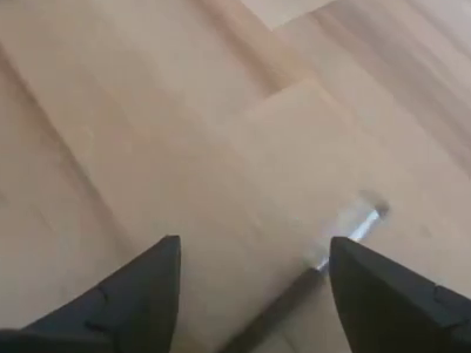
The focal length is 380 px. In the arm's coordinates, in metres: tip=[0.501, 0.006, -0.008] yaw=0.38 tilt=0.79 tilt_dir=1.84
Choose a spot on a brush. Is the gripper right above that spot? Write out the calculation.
Brush: at (321, 267)
Where the gripper would land: (255, 257)
Gap right in the picture ≈ 0.020 m
Gap up in the picture ≈ -0.003 m
Picture right, in the arm's axes = (cos(yaw), sin(yaw)) = (cos(0.38), sin(0.38)) = (0.929, 0.371)
Picture up, in the arm's axes = (-sin(yaw), cos(yaw)) = (-0.371, 0.929)
Move = gap right × picture right + gap up × picture up = 0.020 × (0.929, 0.371) + (-0.003) × (-0.371, 0.929) = (0.020, 0.005) m
Target = tip + move = (0.501, 0.006) + (0.020, 0.005) = (0.521, 0.011) m
Length of the move = √(0.020² + 0.005²) = 0.021 m
Lined up (within 0.02 m)? 0.021 ≥ 0.02, so no
